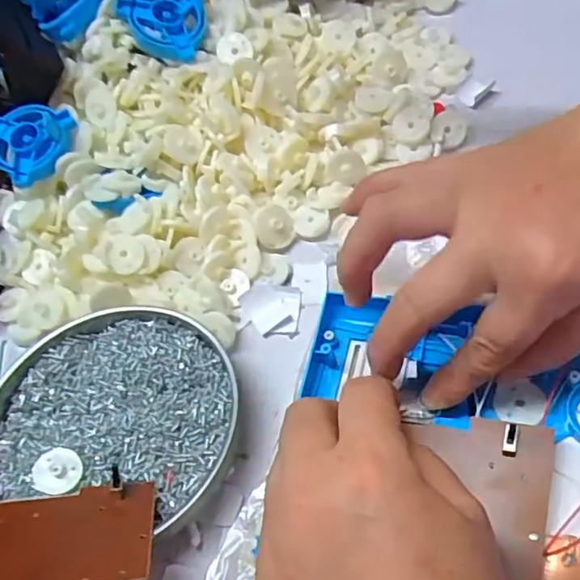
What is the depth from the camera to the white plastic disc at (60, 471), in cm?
29.7
